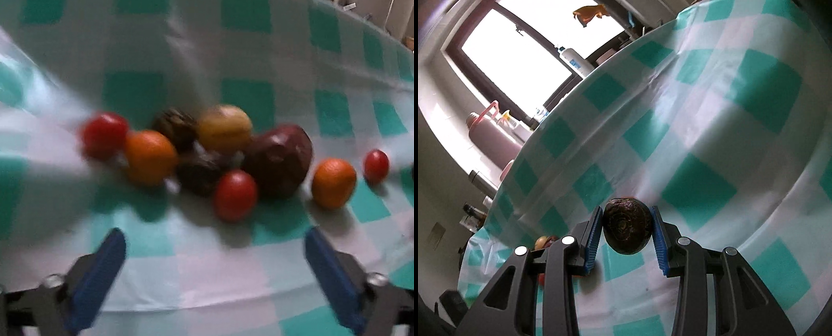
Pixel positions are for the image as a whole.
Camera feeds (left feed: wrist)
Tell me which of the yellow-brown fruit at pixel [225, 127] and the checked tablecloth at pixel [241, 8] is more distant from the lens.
the checked tablecloth
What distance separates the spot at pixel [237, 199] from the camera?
roughly 0.165 meters
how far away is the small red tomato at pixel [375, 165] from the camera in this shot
roughly 0.229 meters
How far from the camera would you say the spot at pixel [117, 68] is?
roughly 0.201 meters
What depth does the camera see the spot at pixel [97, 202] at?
roughly 0.166 meters
